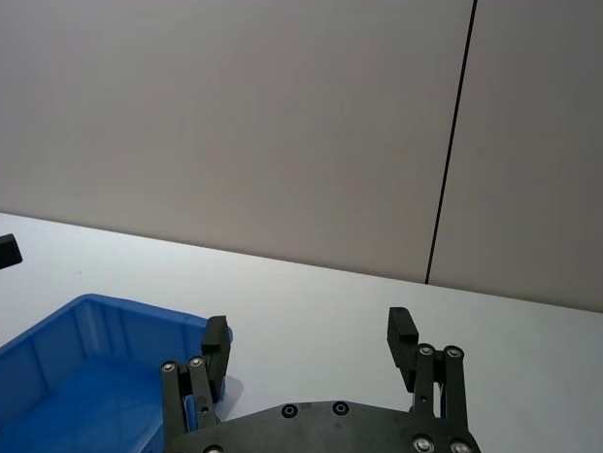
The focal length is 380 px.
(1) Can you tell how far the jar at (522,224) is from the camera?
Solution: jar not visible
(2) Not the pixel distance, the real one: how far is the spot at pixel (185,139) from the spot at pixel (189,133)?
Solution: about 13mm
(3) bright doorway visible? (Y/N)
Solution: N
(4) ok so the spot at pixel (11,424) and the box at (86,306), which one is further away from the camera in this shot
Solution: the box at (86,306)
